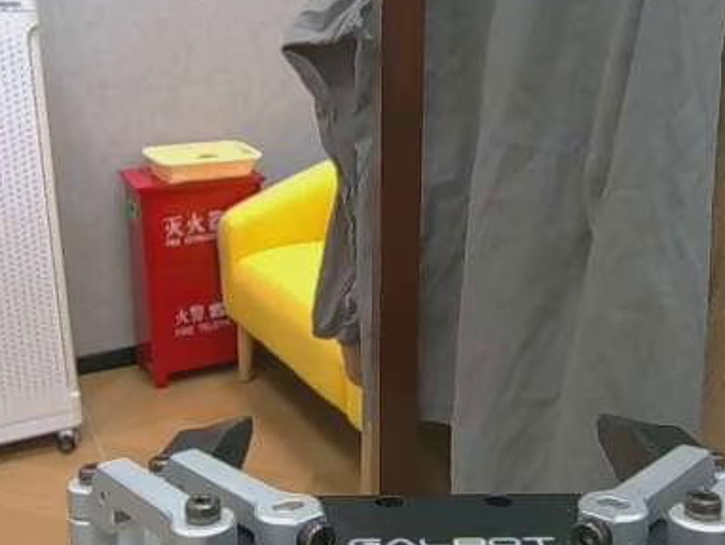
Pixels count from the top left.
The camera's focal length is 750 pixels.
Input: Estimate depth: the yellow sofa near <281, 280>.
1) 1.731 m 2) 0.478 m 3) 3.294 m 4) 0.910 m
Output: 1)
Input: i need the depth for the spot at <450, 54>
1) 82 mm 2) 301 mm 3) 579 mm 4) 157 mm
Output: 3)
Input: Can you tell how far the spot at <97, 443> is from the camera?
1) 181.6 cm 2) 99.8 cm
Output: 1)
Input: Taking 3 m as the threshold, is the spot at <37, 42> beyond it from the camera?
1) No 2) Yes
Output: 1)
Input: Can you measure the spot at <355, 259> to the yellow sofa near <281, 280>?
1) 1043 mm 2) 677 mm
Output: 1)
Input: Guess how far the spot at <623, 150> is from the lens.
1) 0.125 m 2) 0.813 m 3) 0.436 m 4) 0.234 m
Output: 3)
